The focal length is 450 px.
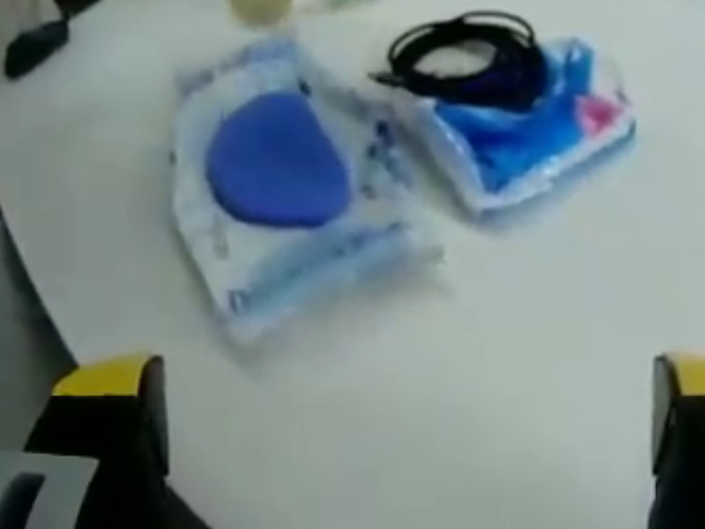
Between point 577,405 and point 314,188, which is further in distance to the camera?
point 314,188

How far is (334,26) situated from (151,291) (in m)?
0.26

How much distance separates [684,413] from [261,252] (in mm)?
189

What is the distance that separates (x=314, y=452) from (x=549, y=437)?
9.5cm

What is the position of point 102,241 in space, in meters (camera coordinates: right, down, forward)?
(-0.155, -0.006, 0.253)

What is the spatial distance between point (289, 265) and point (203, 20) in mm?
310

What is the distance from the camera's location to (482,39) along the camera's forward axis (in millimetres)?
294

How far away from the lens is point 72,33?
1.416 feet

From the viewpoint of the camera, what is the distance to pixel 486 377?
0.19m

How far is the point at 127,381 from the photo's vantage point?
96 millimetres

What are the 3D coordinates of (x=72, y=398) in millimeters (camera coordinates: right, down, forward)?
(-63, 34, 87)

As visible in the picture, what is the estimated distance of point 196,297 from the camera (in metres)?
0.23

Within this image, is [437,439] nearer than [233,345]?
Yes

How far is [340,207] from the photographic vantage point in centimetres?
23.1

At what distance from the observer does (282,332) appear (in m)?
0.21

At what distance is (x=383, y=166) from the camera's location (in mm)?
243

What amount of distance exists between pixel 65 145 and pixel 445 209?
0.30 meters

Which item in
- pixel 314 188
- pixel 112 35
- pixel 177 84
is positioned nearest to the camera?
pixel 314 188

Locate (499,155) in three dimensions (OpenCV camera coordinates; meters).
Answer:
(0.079, -0.057, 0.231)

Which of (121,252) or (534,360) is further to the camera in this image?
(121,252)

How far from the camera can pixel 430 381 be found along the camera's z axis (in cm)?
18.9

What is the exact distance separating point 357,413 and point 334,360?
0.088 feet

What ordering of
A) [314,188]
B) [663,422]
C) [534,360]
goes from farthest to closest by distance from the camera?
[314,188] → [534,360] → [663,422]
